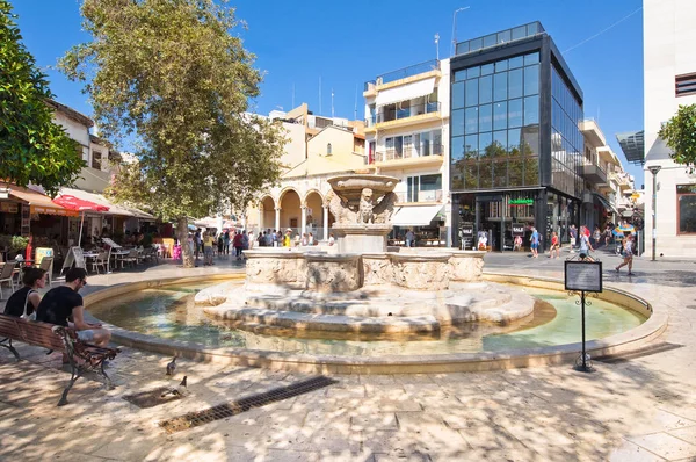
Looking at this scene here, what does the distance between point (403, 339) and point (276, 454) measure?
145 inches

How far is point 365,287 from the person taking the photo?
28.3 feet

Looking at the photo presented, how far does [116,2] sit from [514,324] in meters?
15.8

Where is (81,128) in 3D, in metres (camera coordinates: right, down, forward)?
(-12.78, -4.93, 20.73)

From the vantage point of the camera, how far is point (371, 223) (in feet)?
35.7

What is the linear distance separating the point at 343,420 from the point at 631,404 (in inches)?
101

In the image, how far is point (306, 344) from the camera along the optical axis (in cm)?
622

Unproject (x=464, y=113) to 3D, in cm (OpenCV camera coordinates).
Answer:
(829, -837, 3072)

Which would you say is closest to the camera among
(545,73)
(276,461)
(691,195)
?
(276,461)

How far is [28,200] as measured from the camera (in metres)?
12.0

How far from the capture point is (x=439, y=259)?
8.23 metres

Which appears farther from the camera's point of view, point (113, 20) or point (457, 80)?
point (457, 80)

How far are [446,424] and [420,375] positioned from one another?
1158 mm

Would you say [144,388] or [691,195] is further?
[691,195]

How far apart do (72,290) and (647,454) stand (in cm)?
545

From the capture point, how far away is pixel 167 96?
13562mm

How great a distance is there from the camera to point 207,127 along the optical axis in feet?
48.3

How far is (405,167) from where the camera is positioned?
112 ft

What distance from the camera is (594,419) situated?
11.6 ft

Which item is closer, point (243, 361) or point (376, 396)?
point (376, 396)

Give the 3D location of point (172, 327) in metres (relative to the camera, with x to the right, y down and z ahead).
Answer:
(-2.91, 1.60, 7.15)

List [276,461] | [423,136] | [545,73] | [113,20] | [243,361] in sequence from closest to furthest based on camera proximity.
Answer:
[276,461] → [243,361] → [113,20] → [545,73] → [423,136]

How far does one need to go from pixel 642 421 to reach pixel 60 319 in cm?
550
